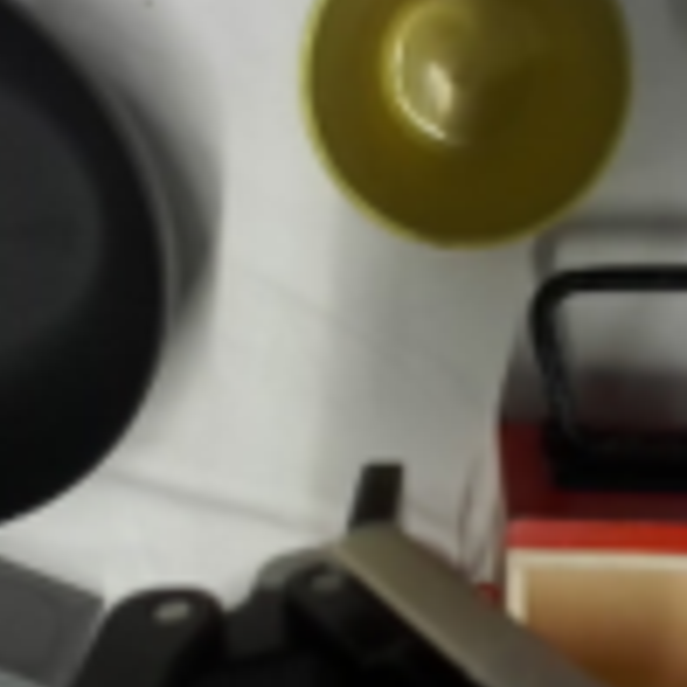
- range to the spot at pixel (447,357): 0.307 m.
- measured depth of the spot at pixel (232,676): 0.101 m.
- distant one of the spot at pixel (614,45), the spot at pixel (405,371): The spot at pixel (405,371).
- the spot at pixel (10,412) depth from viewpoint: 0.316 m.
- viewer distance to the spot at pixel (218,537): 0.342 m.
- camera depth of the spot at pixel (537,378): 0.305 m.
